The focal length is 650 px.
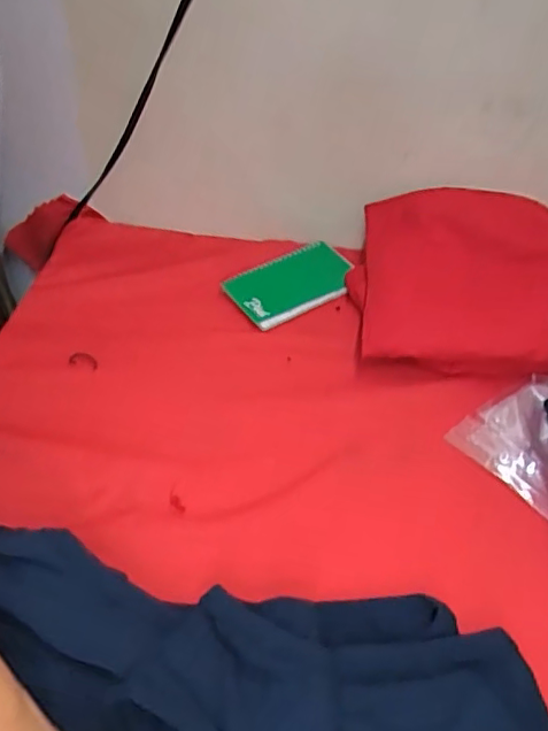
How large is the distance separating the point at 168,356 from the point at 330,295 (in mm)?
187

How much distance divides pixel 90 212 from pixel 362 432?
43.9cm

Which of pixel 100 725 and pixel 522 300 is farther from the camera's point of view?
pixel 522 300

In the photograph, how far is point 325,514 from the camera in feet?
1.646

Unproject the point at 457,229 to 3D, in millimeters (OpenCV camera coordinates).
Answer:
(188, -139, 664)

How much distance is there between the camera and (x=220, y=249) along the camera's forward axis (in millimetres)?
741

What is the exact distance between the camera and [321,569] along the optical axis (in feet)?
1.555

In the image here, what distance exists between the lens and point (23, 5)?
2.025 ft

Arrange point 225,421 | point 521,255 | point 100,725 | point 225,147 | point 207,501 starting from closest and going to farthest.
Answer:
1. point 100,725
2. point 207,501
3. point 225,421
4. point 521,255
5. point 225,147

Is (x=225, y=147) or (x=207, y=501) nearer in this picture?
(x=207, y=501)

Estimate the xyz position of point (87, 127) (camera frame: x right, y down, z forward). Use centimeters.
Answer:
(-20.2, -25.9, 69.6)

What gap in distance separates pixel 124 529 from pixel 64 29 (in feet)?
1.548

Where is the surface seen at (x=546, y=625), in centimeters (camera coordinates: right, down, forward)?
(18.8, 18.0, 45.3)

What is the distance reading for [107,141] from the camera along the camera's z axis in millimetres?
701

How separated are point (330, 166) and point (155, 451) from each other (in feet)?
1.136

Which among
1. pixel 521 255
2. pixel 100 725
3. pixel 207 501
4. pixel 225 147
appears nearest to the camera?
pixel 100 725

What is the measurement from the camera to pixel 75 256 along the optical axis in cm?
74.2

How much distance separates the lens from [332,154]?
65.4cm

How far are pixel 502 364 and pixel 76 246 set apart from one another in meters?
0.491

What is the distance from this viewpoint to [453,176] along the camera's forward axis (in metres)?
0.718

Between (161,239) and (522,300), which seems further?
(161,239)

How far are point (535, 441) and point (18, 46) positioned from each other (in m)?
0.631

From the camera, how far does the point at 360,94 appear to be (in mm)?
557
